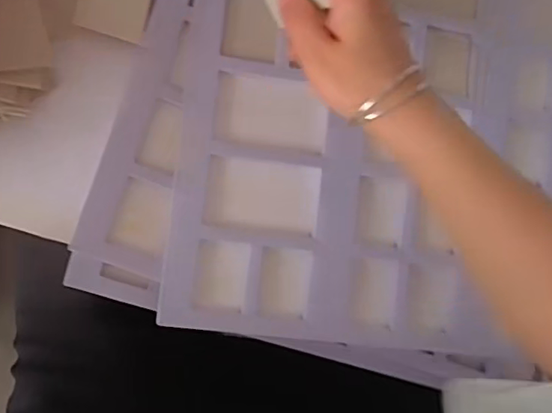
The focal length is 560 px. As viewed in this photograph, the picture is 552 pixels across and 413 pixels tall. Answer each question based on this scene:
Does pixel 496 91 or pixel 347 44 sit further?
pixel 496 91

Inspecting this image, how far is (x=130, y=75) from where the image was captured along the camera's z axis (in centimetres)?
43.0

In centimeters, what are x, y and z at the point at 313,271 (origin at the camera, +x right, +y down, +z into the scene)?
(2.6, 5.2, 44.5)

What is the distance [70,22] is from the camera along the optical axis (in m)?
0.42

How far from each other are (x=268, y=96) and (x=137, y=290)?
0.602 ft

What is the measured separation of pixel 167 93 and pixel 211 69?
0.126 feet

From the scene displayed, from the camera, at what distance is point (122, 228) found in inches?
16.44

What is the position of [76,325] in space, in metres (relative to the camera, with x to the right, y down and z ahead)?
(-0.183, 0.108, 0.478)

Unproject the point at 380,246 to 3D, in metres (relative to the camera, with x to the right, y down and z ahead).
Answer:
(0.079, 0.034, 0.468)

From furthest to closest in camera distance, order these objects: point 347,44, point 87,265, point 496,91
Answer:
point 496,91 → point 87,265 → point 347,44

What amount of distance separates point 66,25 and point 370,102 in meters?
0.25

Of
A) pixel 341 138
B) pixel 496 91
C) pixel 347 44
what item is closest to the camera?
pixel 347 44

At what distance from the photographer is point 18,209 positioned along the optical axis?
0.41 meters

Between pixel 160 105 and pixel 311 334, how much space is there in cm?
21.3

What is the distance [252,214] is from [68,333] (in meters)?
0.21

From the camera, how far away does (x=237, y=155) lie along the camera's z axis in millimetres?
434

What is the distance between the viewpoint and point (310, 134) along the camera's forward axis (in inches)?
17.73

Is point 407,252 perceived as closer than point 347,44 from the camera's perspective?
No

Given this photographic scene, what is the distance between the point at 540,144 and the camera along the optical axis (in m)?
0.53

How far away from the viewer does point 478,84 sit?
1.660ft

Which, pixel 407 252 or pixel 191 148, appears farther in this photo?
pixel 407 252

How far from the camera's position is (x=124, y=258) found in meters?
0.42

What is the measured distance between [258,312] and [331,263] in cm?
7.0
